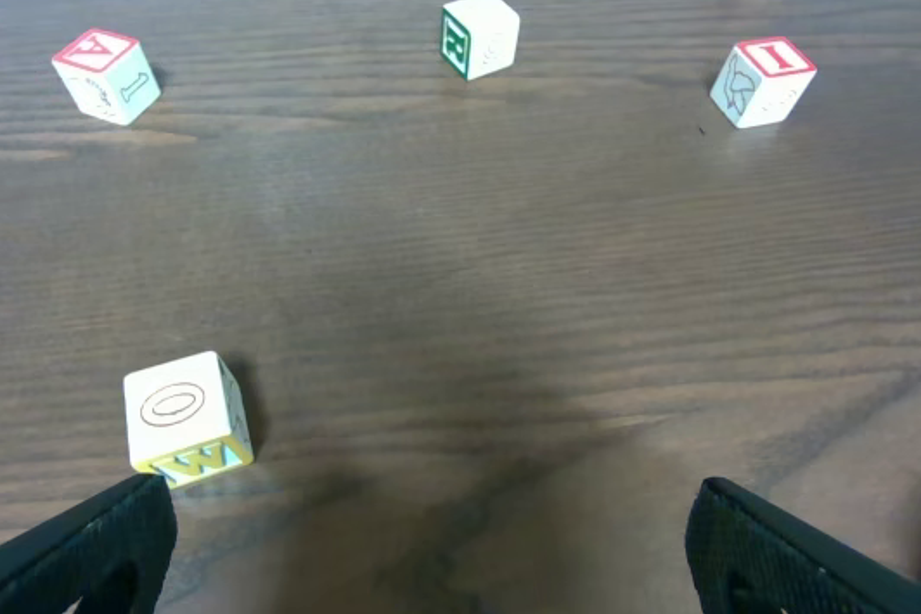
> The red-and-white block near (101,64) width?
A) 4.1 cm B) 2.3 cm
A)
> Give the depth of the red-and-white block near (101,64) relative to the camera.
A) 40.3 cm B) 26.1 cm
B)
